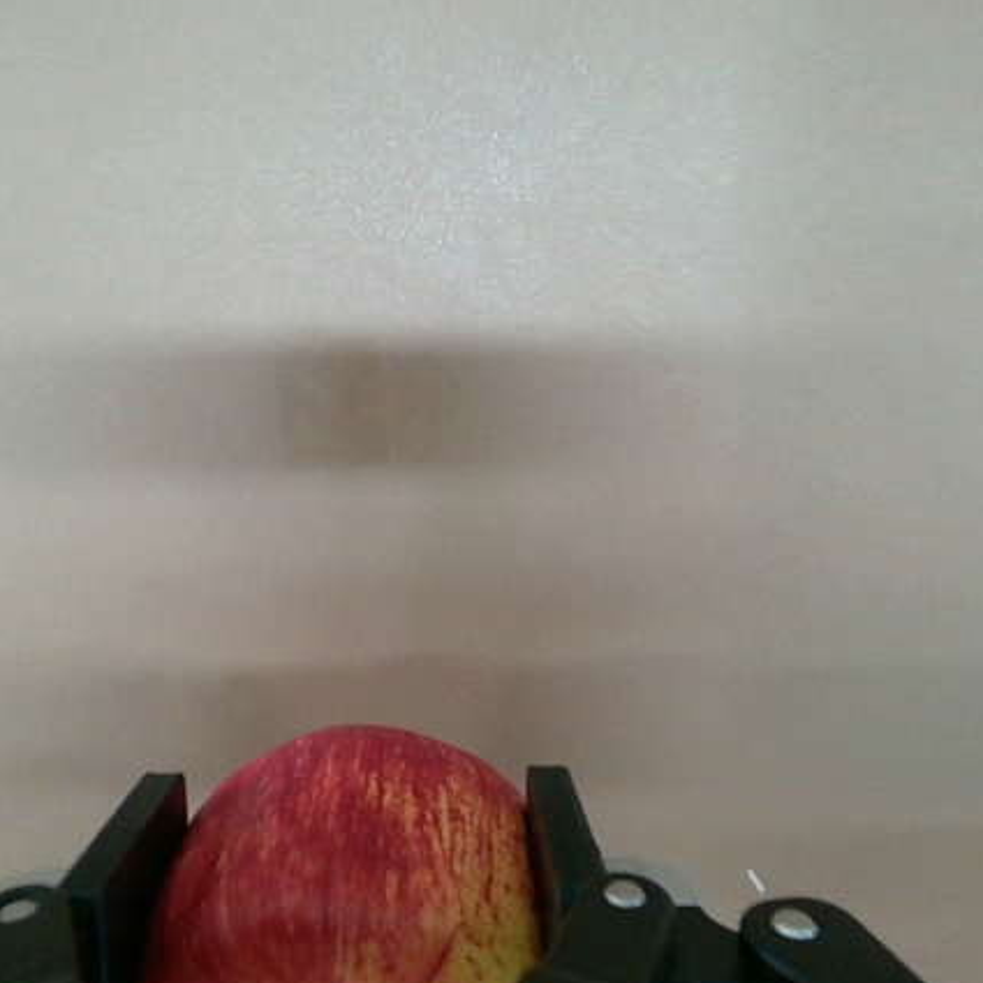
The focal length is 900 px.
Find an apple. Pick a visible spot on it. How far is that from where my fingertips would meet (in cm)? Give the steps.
Where the fingertips would meet: pixel (355, 811), depth ≈ 16.4 cm
Apple: pixel (350, 877), depth ≈ 11.8 cm
Ahead = object depth − fingertip depth = 11.8 − 16.4 = -4.6 cm
Right of the fingertips ≈ 0.2 cm
Down from the fingertips ≈ -0.9 cm
Straight-line distance = √(ahead² + right² + down²) = √((-4.6)² + 0.2² + (-0.9)²) = 4.7 cm
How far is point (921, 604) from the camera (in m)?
0.212
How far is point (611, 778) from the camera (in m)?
0.221
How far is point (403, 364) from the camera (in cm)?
20.0
